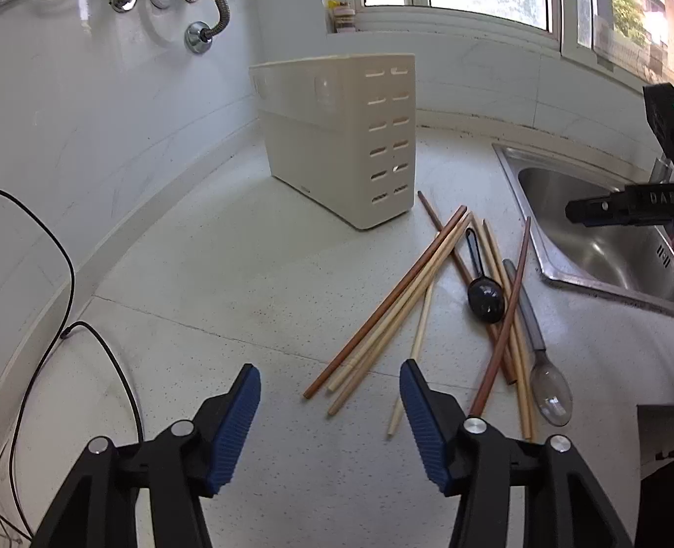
Looking at pixel (x=370, y=488) and pixel (x=269, y=300), the camera sits closer to pixel (x=370, y=488).
From where the picture was taken, pixel (x=388, y=72) is about 20.2 cm away.
In camera coordinates, pixel (x=201, y=423) has a depth of 7.5 cm.
Pixel (x=381, y=520) is at a depth of 11.9 cm.
The depth of pixel (x=447, y=472) is 6.0 cm.
Seen from the camera, pixel (x=218, y=249) lies at a depth of 30.1 cm.
